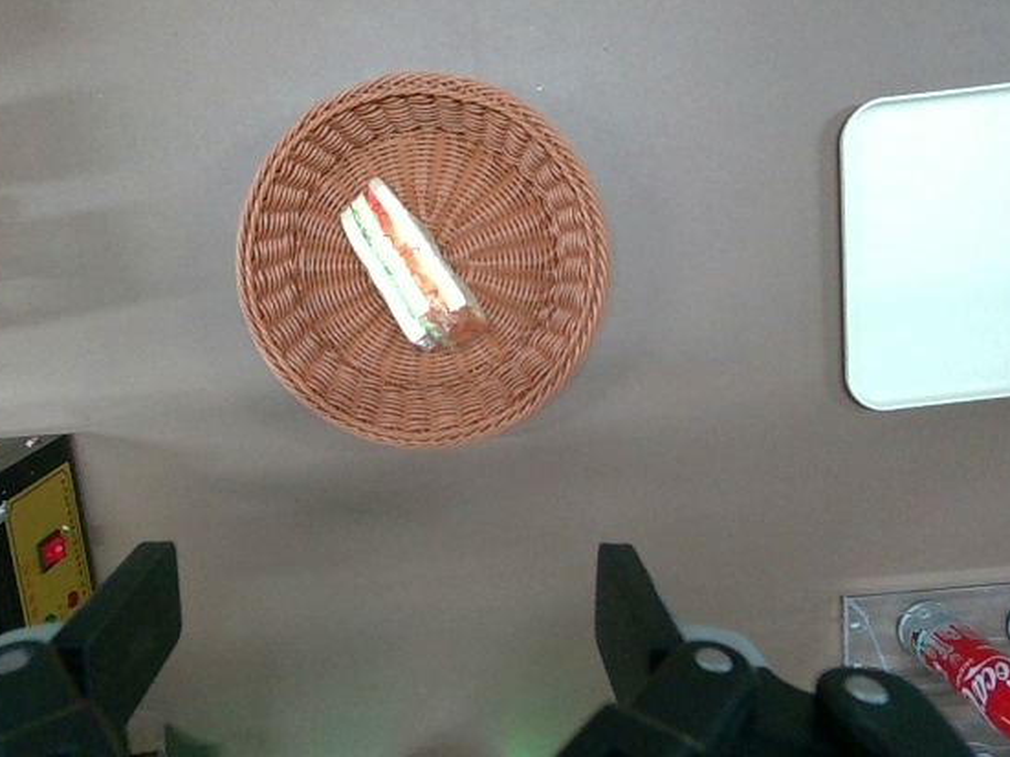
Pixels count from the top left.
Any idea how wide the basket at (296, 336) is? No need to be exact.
291 millimetres.

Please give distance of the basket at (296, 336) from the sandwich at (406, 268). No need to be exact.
133 millimetres.

